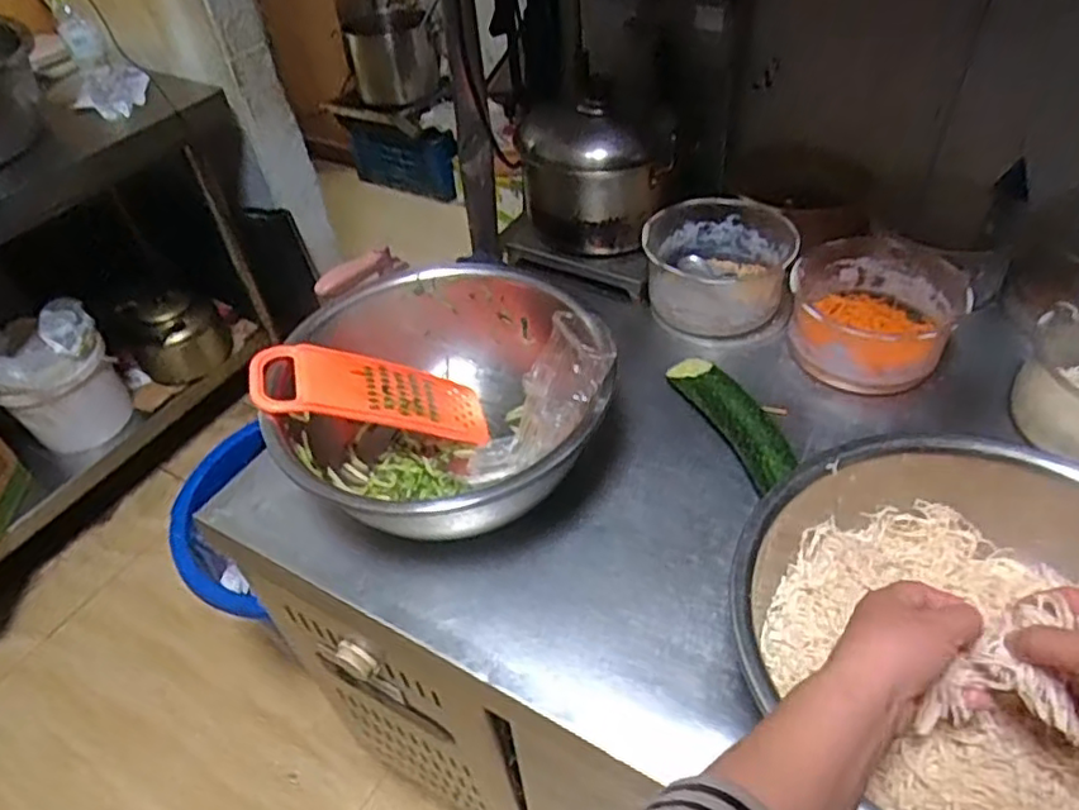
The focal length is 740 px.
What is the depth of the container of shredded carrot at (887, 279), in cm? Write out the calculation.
Edges: (792, 311), (972, 310)
Actual size: about 20.2 cm
Apparent size = sqrt((972 - 792)^2 + (311 - 310)^2) = 180 px
Distance = focal length * actual size / apparent size = 740 * 20.2 / 180 = 83.0 cm
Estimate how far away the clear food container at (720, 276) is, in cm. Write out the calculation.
Edges: (641, 247), (800, 247)
Actual size: about 19.3 cm
Apparent size = 800 - 641 = 159 px
Distance = focal length * actual size / apparent size = 740 * 19.3 / 159 = 89.8 cm
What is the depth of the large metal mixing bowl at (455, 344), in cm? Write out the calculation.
Edges: (258, 410), (608, 408)
Actual size: about 35.0 cm
Apparent size = sqrt((608 - 258)^2 + (410 - 408)^2) = 350 px
Distance = focal length * actual size / apparent size = 740 * 35.0 / 350 = 74.0 cm
